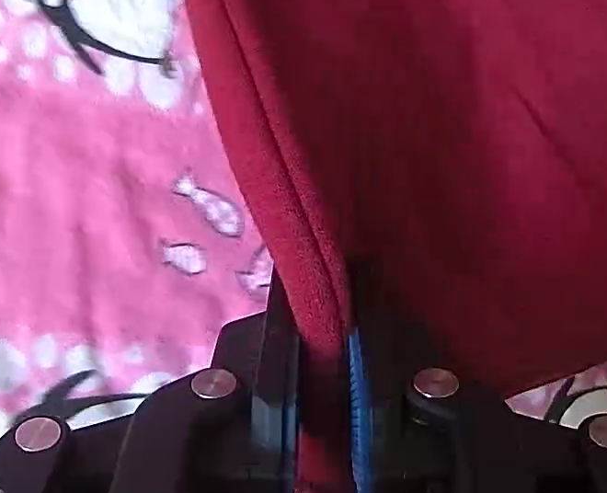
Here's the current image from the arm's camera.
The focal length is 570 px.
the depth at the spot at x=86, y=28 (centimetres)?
16.5cm.
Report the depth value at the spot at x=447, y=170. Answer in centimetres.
Maybe 20.7cm.
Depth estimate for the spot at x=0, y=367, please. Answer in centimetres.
14.3cm or so.
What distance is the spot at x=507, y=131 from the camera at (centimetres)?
I'd estimate 22.1cm.
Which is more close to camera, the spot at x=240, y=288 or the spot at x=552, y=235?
The spot at x=240, y=288 sits closer.
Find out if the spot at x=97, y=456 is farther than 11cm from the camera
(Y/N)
N
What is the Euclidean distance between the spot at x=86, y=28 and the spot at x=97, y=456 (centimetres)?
Straight line: 14.2cm.
